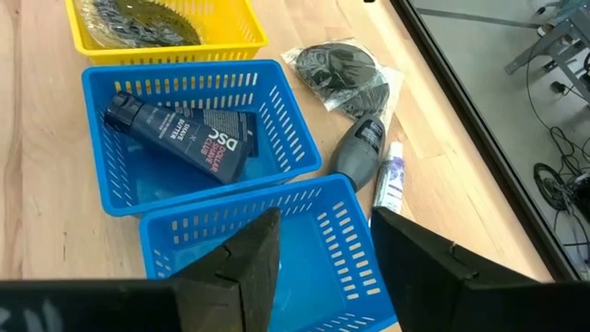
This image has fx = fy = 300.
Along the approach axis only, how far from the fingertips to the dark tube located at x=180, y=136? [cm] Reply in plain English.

The forward distance from the fingertips along the approach axis to the dark tube located at x=180, y=136 is 11.4cm.

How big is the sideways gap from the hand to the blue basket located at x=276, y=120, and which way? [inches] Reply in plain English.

With respect to the gripper tips, the lateral displacement of the blue basket located at x=276, y=120 is 1.2in to the left.

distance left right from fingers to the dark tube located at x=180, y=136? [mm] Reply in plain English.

The left/right displacement of the dark tube located at x=180, y=136 relative to the tool tip is 95mm to the left.

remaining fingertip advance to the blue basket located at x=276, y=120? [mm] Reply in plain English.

In the gripper's forward direction, the gap from the tips to the blue basket located at x=276, y=120 measures 179mm.

